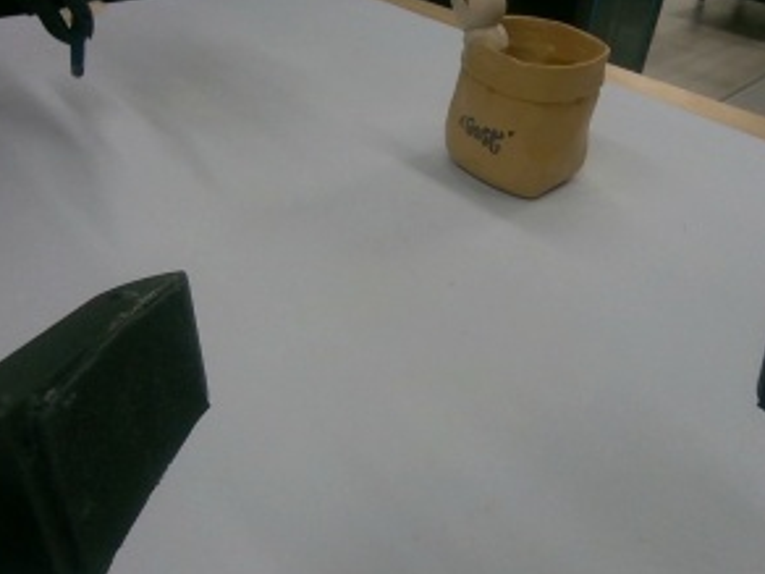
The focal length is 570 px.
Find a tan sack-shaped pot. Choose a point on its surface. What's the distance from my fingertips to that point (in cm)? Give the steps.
Where the fingertips would meet: at (486, 340), depth ~ 11.2 cm
Tan sack-shaped pot: at (530, 85), depth ~ 28.5 cm
Ahead = object depth - fingertip depth = 28.5 - 11.2 = 17.3 cm
Right of the fingertips ~ 3.6 cm
Down from the fingertips ~ -11.7 cm
Total distance = sqrt(ahead**2 + right**2 + down**2) = sqrt(17.3**2 + 3.6**2 + (-11.7)**2) = 21.2 cm
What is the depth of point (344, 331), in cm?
24.2
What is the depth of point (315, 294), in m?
0.258
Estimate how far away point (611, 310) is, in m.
0.263
